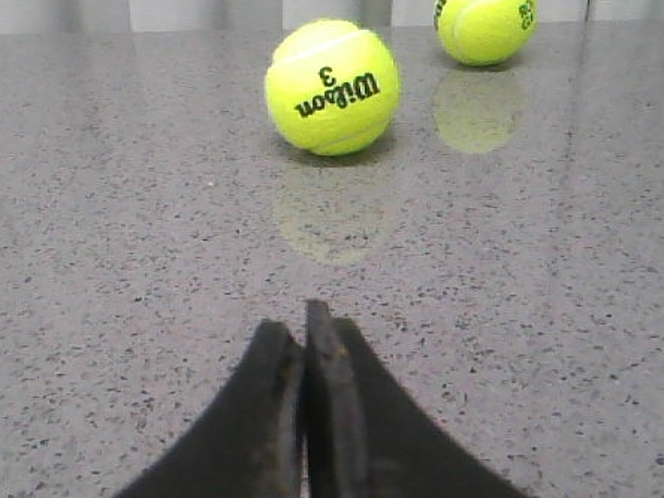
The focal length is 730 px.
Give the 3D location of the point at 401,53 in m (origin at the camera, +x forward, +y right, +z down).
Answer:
(0.567, 0.054, -0.153)

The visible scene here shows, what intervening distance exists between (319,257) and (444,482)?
228mm

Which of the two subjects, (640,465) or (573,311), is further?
(573,311)

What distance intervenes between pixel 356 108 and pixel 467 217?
8.1 cm

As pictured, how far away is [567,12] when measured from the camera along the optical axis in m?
0.627

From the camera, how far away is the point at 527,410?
22.1 centimetres

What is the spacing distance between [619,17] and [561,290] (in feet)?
1.444

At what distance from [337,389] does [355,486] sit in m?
0.020

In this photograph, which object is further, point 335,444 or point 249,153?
point 249,153

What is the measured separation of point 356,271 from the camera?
0.290 m

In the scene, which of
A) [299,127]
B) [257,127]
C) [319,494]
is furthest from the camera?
[257,127]

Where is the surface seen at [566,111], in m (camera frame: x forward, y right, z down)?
(0.437, 0.138, -0.082)

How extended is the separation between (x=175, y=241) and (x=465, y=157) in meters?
0.159

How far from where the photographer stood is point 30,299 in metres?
0.282

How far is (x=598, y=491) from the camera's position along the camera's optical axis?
0.640 ft

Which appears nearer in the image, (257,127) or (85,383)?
(85,383)

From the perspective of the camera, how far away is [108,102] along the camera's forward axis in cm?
49.4

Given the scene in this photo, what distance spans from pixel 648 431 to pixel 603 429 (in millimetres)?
12

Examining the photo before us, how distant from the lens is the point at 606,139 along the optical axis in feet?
1.304

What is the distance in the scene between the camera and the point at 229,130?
0.433 metres

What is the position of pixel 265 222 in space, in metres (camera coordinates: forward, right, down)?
(0.329, -0.030, -0.012)

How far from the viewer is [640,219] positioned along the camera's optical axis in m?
0.318

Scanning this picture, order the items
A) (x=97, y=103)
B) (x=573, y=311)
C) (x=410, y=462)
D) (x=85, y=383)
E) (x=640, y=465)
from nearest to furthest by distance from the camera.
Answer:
(x=410, y=462) → (x=640, y=465) → (x=85, y=383) → (x=573, y=311) → (x=97, y=103)
